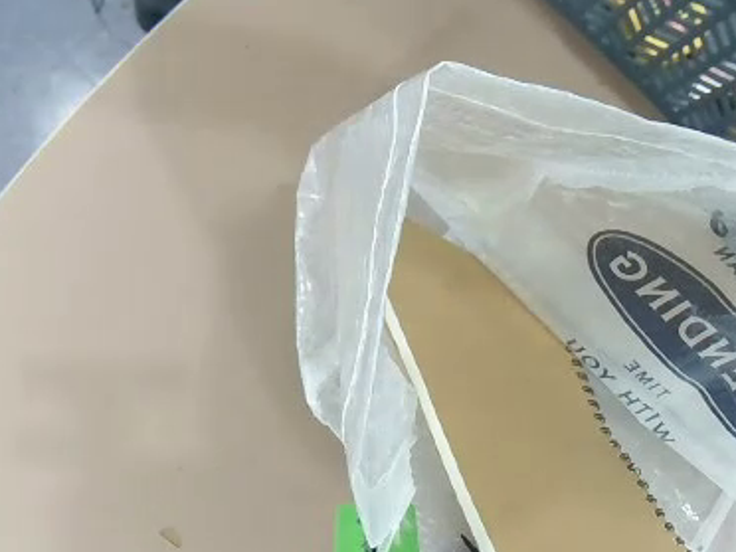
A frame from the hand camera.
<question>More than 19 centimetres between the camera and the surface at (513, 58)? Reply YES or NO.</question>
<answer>YES</answer>
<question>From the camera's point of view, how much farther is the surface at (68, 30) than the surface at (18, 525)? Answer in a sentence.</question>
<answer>Along the optical axis, the surface at (68, 30) is offset behind the surface at (18, 525) by 89.5 centimetres.</answer>
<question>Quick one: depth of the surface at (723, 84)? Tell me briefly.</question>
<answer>The surface at (723, 84) is at a depth of 35.7 centimetres.</answer>
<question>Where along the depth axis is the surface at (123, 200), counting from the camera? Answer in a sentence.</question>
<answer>The distance from the camera to the surface at (123, 200) is 36.1 centimetres.</answer>
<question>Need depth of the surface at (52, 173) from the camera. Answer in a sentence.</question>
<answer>The photo places the surface at (52, 173) at a depth of 35.7 centimetres.</answer>
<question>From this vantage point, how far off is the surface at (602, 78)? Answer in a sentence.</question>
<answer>From where the picture was taken, the surface at (602, 78) is about 40.4 centimetres away.</answer>
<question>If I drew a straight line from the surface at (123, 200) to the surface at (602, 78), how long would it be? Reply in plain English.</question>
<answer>Straight-line distance, the surface at (123, 200) to the surface at (602, 78): 28.1 centimetres.</answer>
